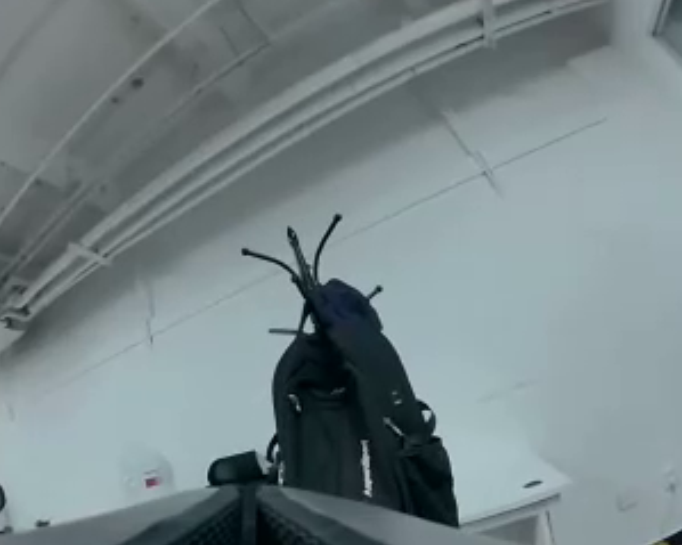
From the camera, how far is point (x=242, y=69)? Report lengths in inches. 95.1 in.
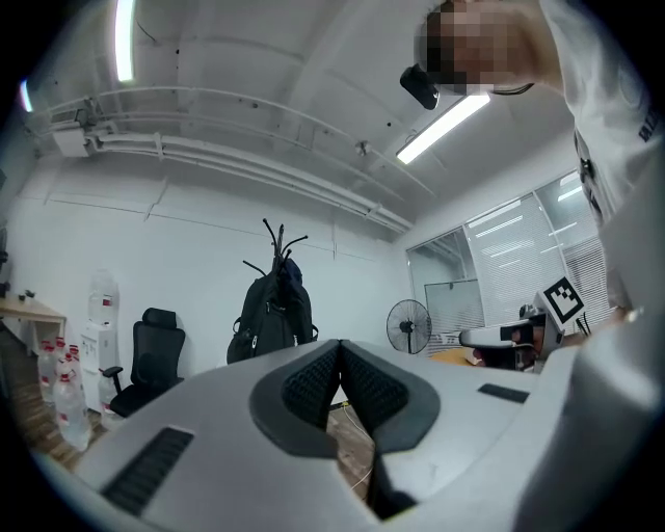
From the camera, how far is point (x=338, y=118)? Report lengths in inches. 70.0 in.
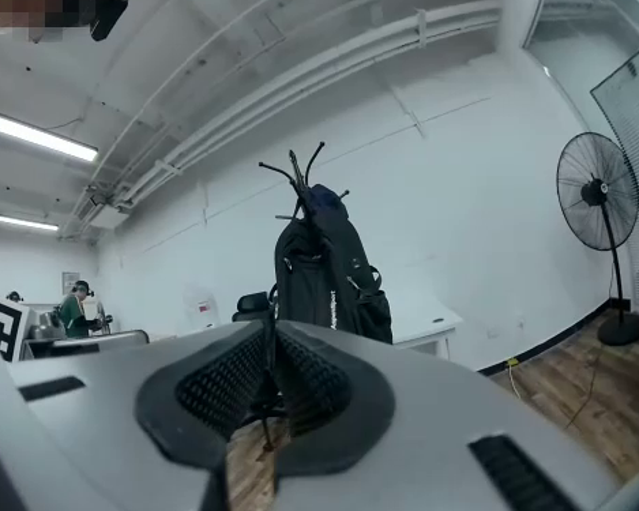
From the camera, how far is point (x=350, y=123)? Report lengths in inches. 68.7 in.
